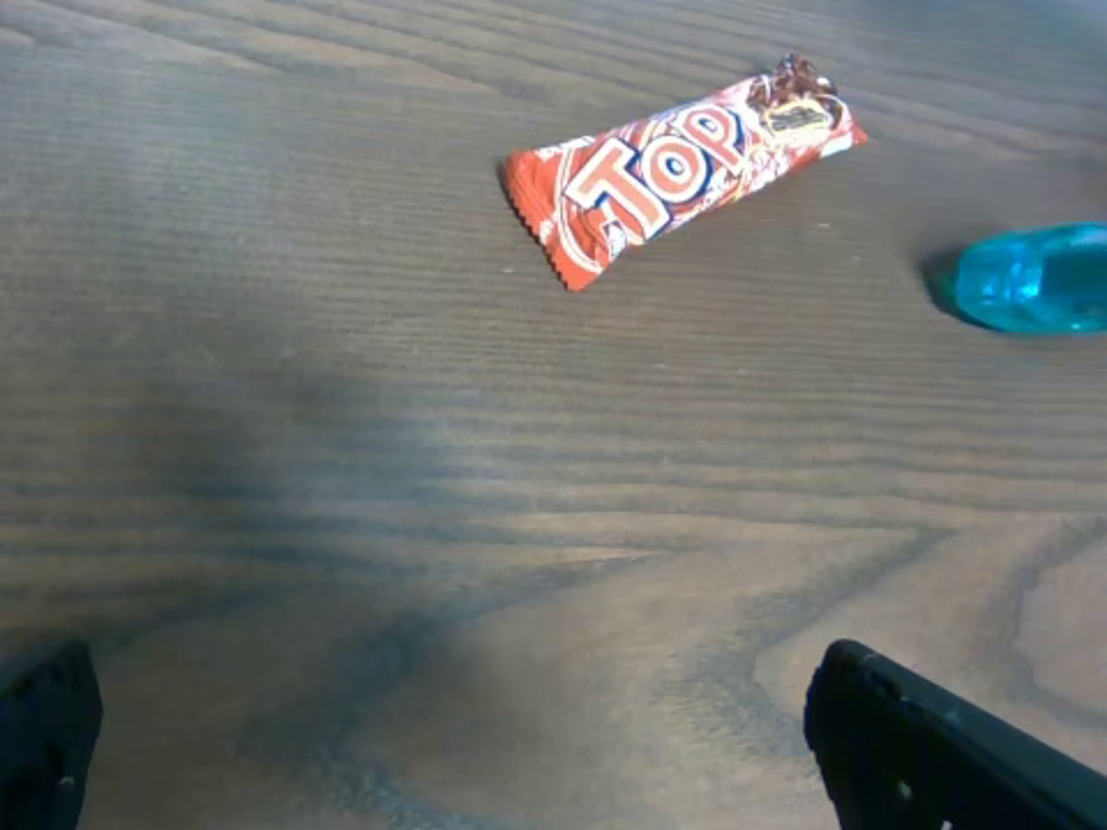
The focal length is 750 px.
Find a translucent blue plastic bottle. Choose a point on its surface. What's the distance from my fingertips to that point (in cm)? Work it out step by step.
Where the fingertips would meet: pixel (440, 681), depth ≈ 9.5 cm
Translucent blue plastic bottle: pixel (1071, 277), depth ≈ 26.7 cm
Ahead = object depth - fingertip depth = 26.7 - 9.5 = 17.2 cm
Right of the fingertips ≈ 22.6 cm
Down from the fingertips ≈ -8.4 cm
Straight-line distance = √(ahead² + right² + down²) = √(17.2² + 22.6² + (-8.4)²) = 29.6 cm
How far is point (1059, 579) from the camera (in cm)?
25.0
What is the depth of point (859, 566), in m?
0.231
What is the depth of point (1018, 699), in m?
0.224
